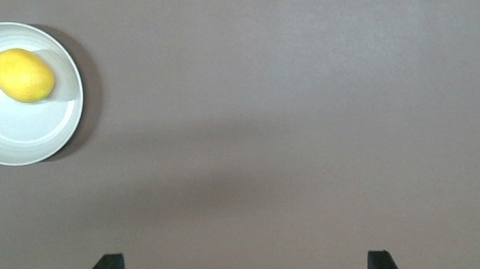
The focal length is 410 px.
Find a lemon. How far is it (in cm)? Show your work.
Position in the image: (20, 73)
Edges: (4, 93), (40, 57)
Apparent size = sqrt((40 - 4)**2 + (93 - 57)**2) = 51 px
True size ~ 6.3 cm
Distance = focal length * true size / apparent size = 410 * 6.3 / 51 = 50.6 cm
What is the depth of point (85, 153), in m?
0.597
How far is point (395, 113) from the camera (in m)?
0.591
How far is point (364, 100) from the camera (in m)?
0.589
